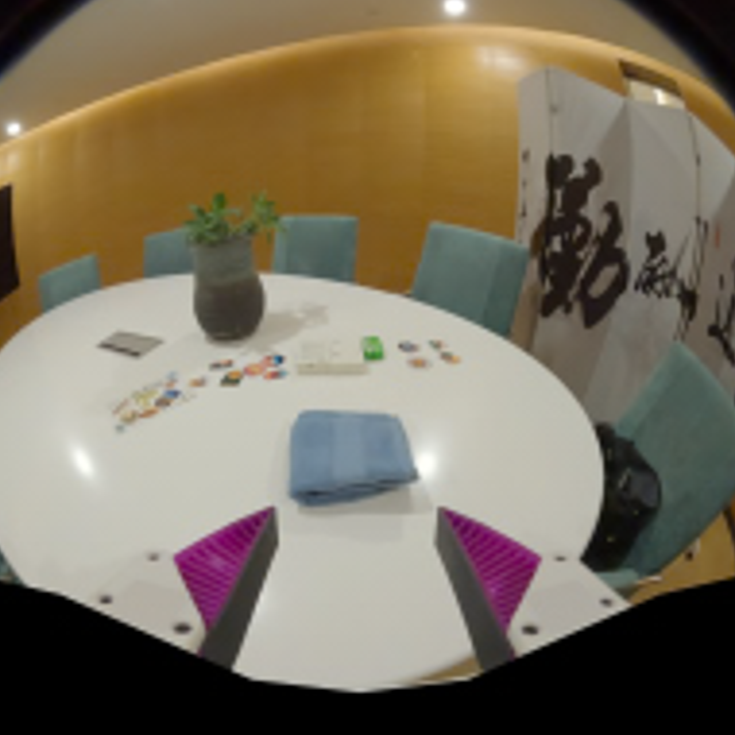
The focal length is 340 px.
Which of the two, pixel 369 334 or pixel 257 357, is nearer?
pixel 257 357

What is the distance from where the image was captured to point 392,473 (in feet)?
1.428

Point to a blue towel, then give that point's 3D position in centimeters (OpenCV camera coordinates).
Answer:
[353,454], at (-1.9, 12.4, 47.3)

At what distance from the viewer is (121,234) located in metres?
2.512

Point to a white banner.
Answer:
[644, 257]

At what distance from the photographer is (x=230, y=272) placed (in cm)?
78.0

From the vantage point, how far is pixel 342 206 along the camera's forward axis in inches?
109.12

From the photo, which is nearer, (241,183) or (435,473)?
(435,473)

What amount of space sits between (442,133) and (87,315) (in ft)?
8.565

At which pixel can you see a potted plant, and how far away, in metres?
(230, 276), 0.785 metres

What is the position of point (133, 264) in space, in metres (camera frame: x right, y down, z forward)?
(-2.359, -1.082, 2.711)

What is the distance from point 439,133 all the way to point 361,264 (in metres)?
1.381

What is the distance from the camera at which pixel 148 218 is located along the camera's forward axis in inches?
100.19

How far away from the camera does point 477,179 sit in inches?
84.67

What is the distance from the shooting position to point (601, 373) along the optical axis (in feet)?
4.662

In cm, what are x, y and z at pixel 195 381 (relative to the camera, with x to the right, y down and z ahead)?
(-39.7, 2.7, 71.3)

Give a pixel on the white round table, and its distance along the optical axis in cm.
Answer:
[160,497], 43.3 cm

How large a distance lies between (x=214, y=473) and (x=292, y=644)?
0.995 ft

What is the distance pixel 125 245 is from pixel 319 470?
136.72 inches

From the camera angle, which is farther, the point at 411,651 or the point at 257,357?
the point at 257,357

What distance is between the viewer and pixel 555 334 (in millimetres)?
1413
